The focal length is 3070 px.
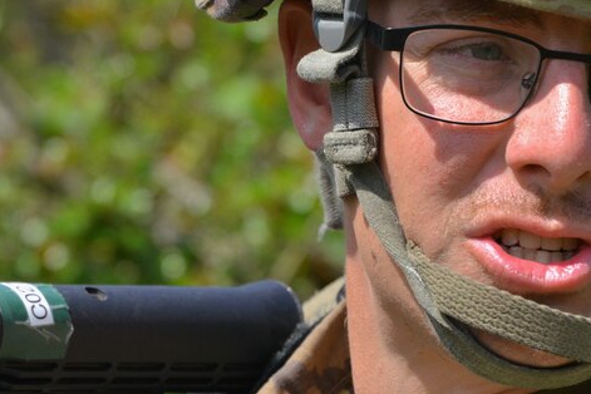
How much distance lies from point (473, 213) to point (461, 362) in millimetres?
224

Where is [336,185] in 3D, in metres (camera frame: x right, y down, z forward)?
(0.07, -0.02, 5.13)

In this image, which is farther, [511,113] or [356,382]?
[356,382]

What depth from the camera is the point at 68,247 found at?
11076 millimetres

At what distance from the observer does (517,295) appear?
448cm

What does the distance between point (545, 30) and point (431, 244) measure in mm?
400

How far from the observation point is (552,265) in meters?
4.48

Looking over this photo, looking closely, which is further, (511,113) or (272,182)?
(272,182)

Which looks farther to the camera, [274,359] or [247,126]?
[247,126]

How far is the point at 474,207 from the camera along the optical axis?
458 centimetres

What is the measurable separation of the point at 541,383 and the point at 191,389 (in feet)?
4.87

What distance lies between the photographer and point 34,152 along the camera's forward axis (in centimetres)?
1202

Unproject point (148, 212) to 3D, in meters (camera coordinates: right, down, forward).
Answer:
(-0.54, 0.06, 11.34)

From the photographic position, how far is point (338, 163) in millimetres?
4956

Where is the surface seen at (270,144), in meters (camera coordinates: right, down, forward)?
(-0.10, -0.20, 11.99)

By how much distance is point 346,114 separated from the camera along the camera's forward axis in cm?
492

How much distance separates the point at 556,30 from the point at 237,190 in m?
7.06

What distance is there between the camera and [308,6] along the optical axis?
17.9 feet

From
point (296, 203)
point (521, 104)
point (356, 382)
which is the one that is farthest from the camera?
point (296, 203)

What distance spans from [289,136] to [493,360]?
741 centimetres

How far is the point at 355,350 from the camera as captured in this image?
5389 millimetres

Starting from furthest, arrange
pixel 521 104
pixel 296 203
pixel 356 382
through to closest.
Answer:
pixel 296 203 > pixel 356 382 > pixel 521 104

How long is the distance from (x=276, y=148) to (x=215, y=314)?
6.26 m
